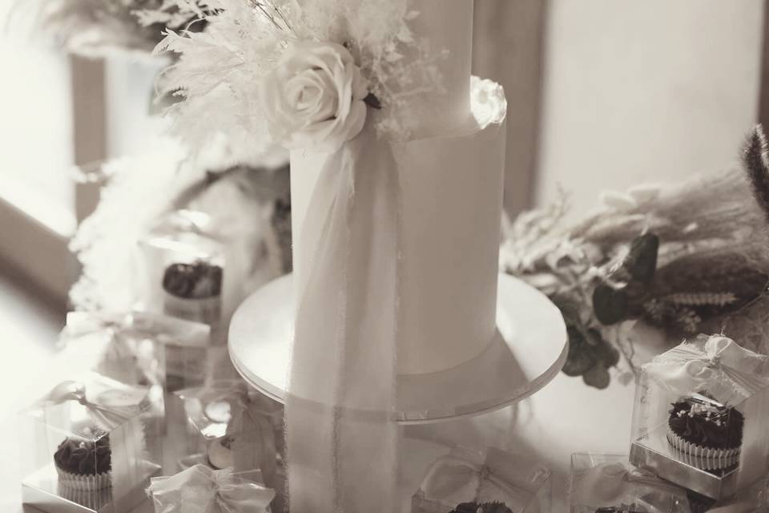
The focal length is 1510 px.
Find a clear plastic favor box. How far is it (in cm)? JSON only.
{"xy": [184, 268], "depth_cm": 148.1}
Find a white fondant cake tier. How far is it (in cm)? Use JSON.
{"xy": [440, 236], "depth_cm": 118.7}
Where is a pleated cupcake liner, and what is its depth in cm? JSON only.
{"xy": [703, 454], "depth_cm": 119.7}
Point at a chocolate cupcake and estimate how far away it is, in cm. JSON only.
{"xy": [706, 432], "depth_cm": 119.2}
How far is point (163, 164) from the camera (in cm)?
166.3
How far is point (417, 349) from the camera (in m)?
1.217
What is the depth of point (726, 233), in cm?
144.7
